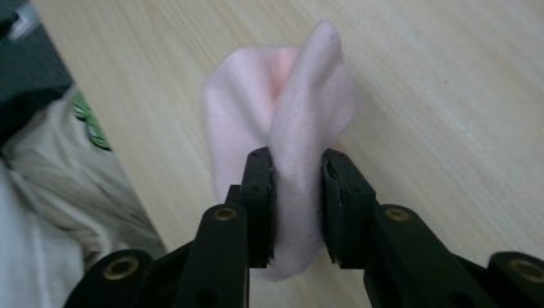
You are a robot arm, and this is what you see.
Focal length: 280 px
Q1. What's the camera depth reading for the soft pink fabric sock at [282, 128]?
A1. 89 mm

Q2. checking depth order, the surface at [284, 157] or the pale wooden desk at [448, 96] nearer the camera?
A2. the surface at [284, 157]

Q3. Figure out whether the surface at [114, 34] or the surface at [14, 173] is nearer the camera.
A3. the surface at [114, 34]

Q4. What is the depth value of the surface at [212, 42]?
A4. 158 mm

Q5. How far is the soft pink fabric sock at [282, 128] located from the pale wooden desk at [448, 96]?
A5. 89 mm

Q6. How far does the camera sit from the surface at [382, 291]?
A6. 63 mm

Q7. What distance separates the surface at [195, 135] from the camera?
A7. 154 mm

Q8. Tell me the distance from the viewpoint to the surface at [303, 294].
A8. 133 mm

